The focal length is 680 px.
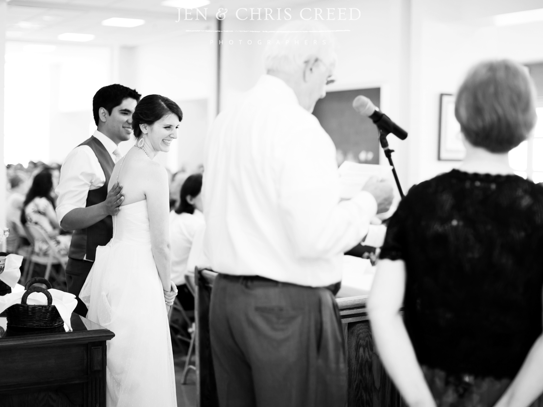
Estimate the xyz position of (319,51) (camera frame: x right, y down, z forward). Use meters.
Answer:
(0.12, -0.36, 1.64)

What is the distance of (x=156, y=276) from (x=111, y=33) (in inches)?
286

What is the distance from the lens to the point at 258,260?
1564mm

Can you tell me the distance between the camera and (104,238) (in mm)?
2907

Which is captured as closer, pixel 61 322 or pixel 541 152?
pixel 61 322

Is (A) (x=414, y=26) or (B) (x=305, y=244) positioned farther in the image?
(A) (x=414, y=26)

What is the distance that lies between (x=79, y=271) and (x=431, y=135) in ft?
13.4

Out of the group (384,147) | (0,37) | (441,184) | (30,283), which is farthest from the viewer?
(0,37)

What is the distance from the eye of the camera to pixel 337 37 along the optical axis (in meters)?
7.07

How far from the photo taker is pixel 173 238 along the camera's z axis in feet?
15.5

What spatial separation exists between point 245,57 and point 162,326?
19.7 feet

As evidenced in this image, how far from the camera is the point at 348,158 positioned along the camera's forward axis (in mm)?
7245

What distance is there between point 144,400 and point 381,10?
5061mm

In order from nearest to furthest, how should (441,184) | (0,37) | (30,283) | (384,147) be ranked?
(441,184)
(384,147)
(30,283)
(0,37)

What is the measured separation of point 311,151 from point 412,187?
24cm

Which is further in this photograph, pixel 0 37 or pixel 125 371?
pixel 0 37

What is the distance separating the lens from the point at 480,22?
6289mm

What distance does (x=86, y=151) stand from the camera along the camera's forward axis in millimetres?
2944

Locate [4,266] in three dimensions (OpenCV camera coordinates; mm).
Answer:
(-1125, 264, 2876)

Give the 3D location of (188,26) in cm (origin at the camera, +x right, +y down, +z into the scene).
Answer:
(-103, -221, 852)

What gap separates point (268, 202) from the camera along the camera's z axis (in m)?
1.56

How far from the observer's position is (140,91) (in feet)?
33.7

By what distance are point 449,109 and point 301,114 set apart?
16.2 ft
